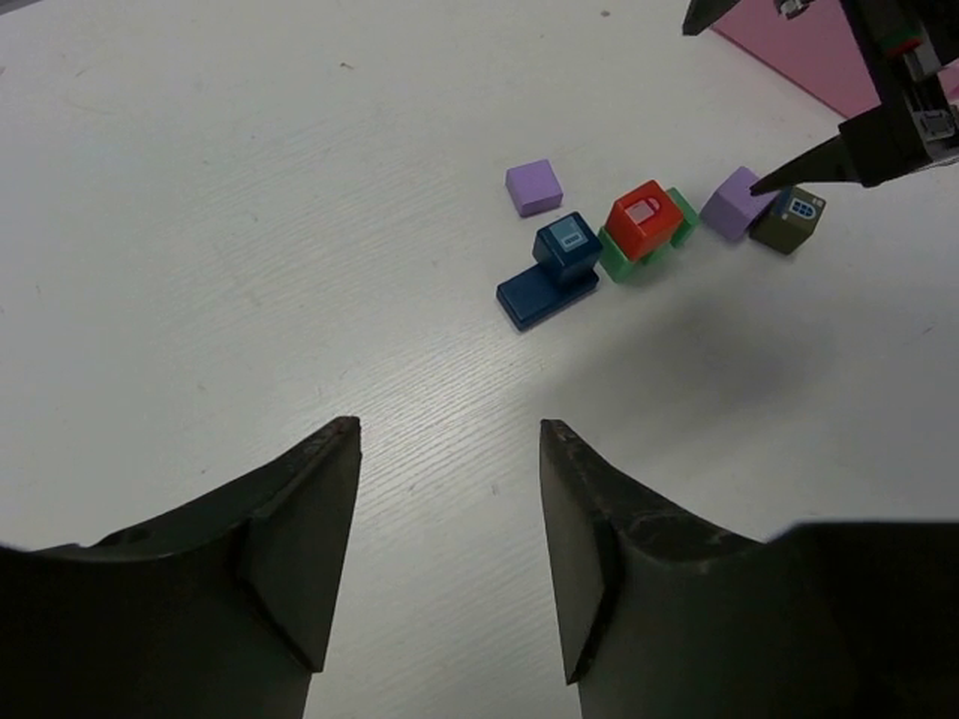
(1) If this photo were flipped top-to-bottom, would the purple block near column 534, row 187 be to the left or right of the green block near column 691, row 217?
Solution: left
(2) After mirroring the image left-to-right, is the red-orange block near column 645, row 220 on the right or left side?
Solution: left
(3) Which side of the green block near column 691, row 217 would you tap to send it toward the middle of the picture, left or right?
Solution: right
